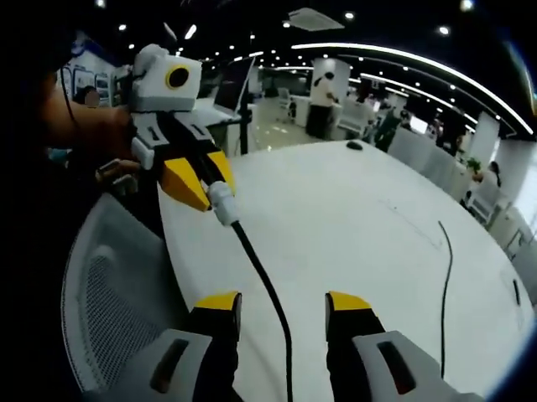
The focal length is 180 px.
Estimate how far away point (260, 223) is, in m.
0.384
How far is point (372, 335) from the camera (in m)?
0.053
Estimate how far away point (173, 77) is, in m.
0.120
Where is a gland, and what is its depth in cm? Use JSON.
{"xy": [221, 202], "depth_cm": 12.9}
